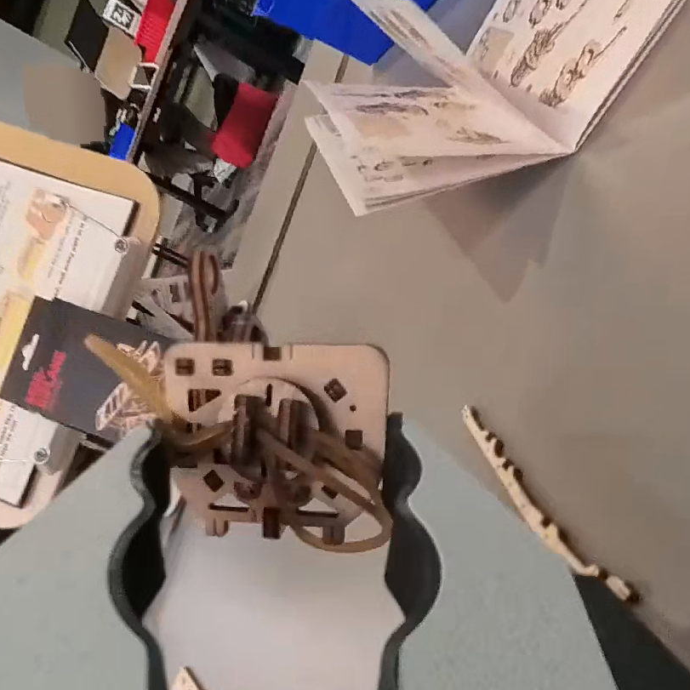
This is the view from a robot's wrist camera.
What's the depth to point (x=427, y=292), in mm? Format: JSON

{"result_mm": 367}

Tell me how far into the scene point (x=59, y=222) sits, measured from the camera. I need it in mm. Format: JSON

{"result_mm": 623}

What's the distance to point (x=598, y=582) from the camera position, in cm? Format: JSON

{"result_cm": 9.2}

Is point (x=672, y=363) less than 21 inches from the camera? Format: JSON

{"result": true}

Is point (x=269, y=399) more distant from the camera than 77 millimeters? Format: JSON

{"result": true}

